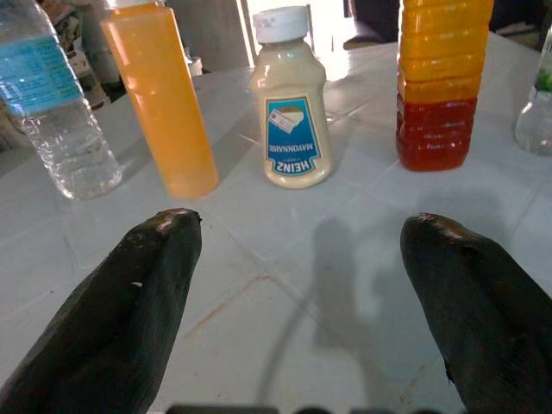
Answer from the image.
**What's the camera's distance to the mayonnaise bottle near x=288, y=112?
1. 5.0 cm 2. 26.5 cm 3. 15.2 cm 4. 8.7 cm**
2

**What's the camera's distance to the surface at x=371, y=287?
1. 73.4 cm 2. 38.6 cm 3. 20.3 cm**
3

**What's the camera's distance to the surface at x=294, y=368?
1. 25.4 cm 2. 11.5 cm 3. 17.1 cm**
3

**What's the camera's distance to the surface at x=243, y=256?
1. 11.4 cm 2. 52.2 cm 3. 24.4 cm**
3

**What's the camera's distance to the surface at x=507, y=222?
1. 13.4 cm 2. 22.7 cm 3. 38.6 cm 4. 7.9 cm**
2

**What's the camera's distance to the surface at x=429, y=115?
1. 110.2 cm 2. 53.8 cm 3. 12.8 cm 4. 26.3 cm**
4

